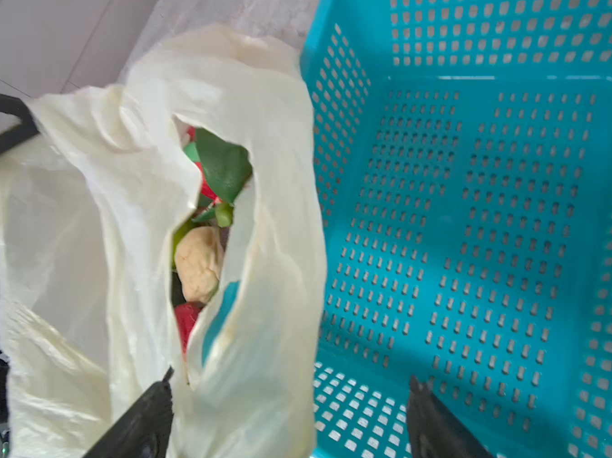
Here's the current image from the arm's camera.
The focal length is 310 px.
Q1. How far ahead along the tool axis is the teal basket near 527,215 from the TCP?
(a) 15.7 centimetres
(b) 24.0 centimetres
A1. (a) 15.7 centimetres

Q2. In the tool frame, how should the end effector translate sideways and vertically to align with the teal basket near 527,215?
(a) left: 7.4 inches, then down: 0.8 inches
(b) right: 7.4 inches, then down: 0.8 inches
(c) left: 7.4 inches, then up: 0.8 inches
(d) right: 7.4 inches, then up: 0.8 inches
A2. (b) right: 7.4 inches, then down: 0.8 inches

